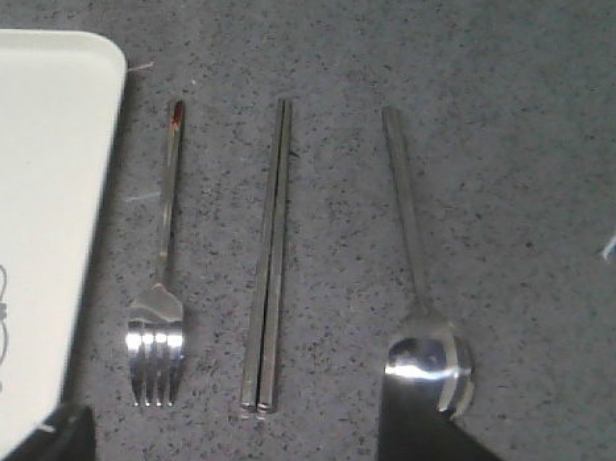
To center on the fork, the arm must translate left.
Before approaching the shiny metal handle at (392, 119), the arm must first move 86mm to the right and 22mm up.
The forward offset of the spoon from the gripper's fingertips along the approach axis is 152mm.
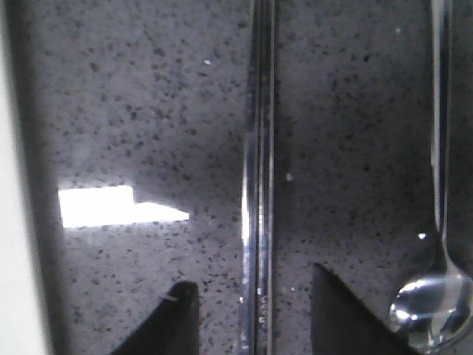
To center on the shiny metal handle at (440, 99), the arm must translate right.
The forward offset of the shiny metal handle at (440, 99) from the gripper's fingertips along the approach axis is 76mm.
